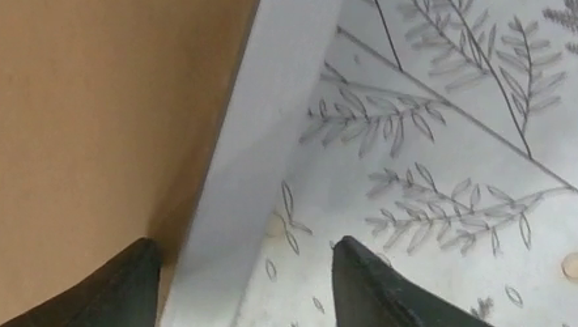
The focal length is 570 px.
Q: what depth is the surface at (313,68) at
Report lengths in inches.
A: About 6.1 in from the camera.
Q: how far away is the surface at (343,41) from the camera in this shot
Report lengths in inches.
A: Somewhere near 6.0 in.
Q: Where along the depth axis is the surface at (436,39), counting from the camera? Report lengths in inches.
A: About 6.0 in.
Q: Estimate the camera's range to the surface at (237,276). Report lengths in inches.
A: Around 6.7 in.
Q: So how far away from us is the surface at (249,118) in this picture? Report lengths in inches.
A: 6.3 in, roughly.
